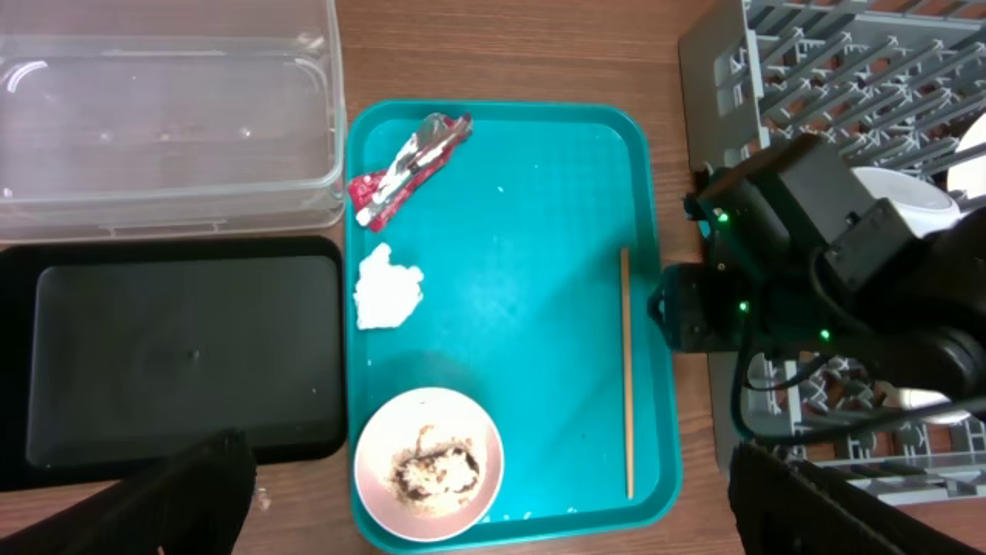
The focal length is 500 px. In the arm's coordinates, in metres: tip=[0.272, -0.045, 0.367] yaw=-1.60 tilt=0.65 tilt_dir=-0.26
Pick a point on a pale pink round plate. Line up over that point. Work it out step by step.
Pale pink round plate: at (436, 407)
Spot straight below the gripper: (422, 388)
Gap right in the picture: about 0.014 m
Gap up in the picture: about -0.018 m
Picture right, in the arm's axes = (cos(yaw), sin(yaw)) = (cos(-1.60), sin(-1.60)) = (-0.029, -1.000)
Picture up, in the arm's axes = (-sin(yaw), cos(yaw)) = (1.000, -0.029)
Move = gap right * picture right + gap up * picture up = 0.014 * (-0.029, -1.000) + (-0.018) * (1.000, -0.029) = (-0.018, -0.013) m
Target = tip + move = (0.272, -0.045) + (-0.018, -0.013) = (0.254, -0.058) m
Distance to move = sqrt((-0.018)^2 + (-0.013)^2) = 0.022 m
Lined up before the move (within 0.02 m)? 0.022 >= 0.02, so no
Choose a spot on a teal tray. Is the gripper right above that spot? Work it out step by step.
Teal tray: at (515, 225)
Spot straight below the gripper: (422, 388)
Gap right in the picture: about 0.086 m
Gap up in the picture: about 0.156 m
Picture right, in the arm's axes = (cos(yaw), sin(yaw)) = (cos(-1.60), sin(-1.60)) = (-0.029, -1.000)
Picture up, in the arm's axes = (-sin(yaw), cos(yaw)) = (1.000, -0.029)
Move = gap right * picture right + gap up * picture up = 0.086 * (-0.029, -1.000) + 0.156 * (1.000, -0.029) = (0.154, -0.091) m
Target = tip + move = (0.272, -0.045) + (0.154, -0.091) = (0.426, -0.136) m
Distance to move = sqrt(0.154^2 + (-0.091)^2) = 0.179 m
Lined up (within 0.02 m)? 0.179 >= 0.02, so no
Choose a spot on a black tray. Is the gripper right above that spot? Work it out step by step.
Black tray: at (173, 338)
Spot straight below the gripper: (422, 388)
Gap right in the picture: about -0.215 m
Gap up in the picture: about 0.038 m
Picture right, in the arm's axes = (cos(yaw), sin(yaw)) = (cos(-1.60), sin(-1.60)) = (-0.029, -1.000)
Picture up, in the arm's axes = (-sin(yaw), cos(yaw)) = (1.000, -0.029)
Move = gap right * picture right + gap up * picture up = -0.215 * (-0.029, -1.000) + 0.038 * (1.000, -0.029) = (0.044, 0.214) m
Target = tip + move = (0.272, -0.045) + (0.044, 0.214) = (0.316, 0.169) m
Distance to move = sqrt(0.044^2 + 0.214^2) = 0.218 m
Lined up (within 0.02 m)? 0.218 >= 0.02, so no
